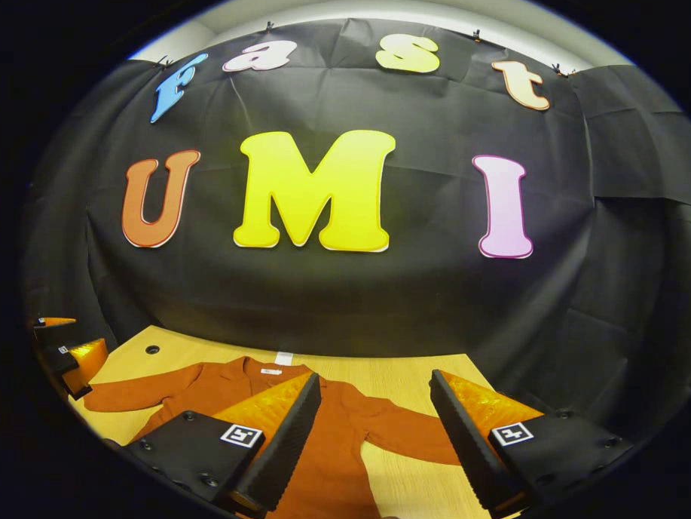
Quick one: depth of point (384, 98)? 491 millimeters
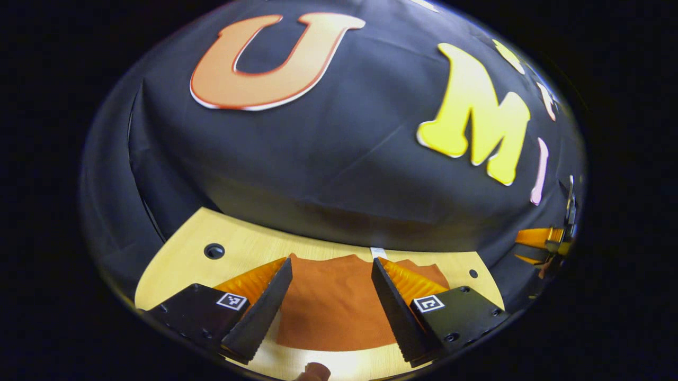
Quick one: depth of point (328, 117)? 208 millimeters
